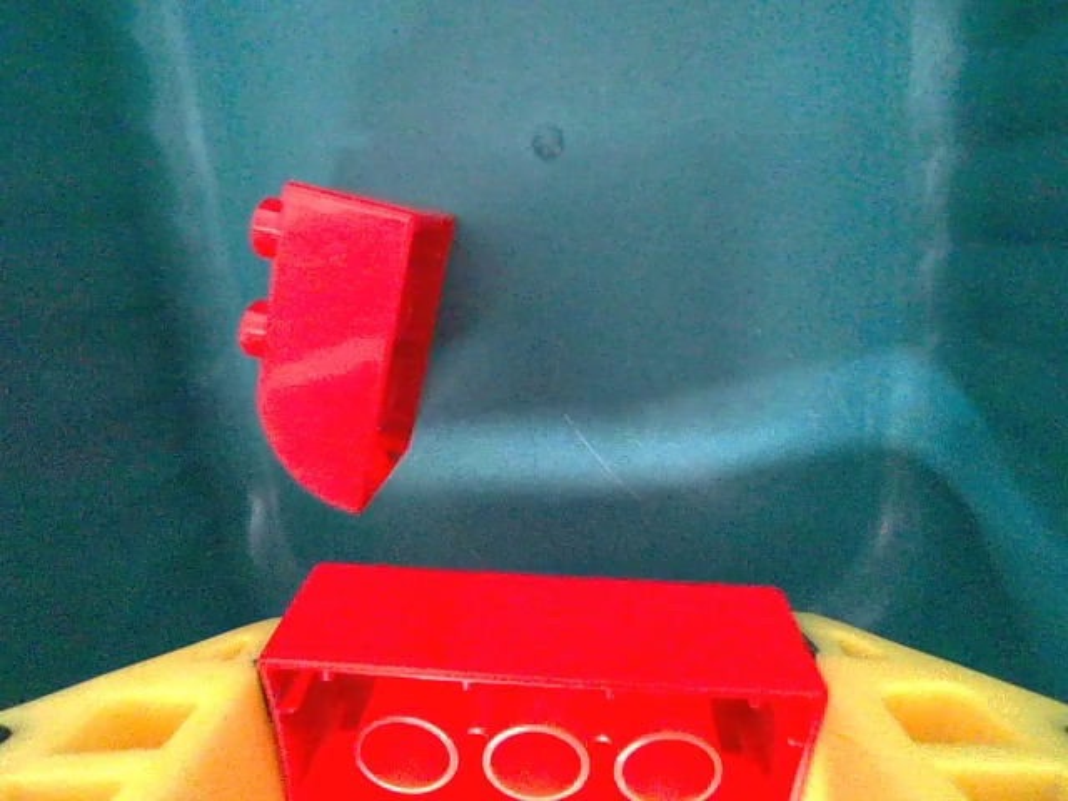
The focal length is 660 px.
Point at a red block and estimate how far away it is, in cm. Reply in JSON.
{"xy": [443, 685], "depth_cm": 7.1}
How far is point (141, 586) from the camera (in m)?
0.11
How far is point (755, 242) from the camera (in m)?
0.12
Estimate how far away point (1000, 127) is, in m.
0.10
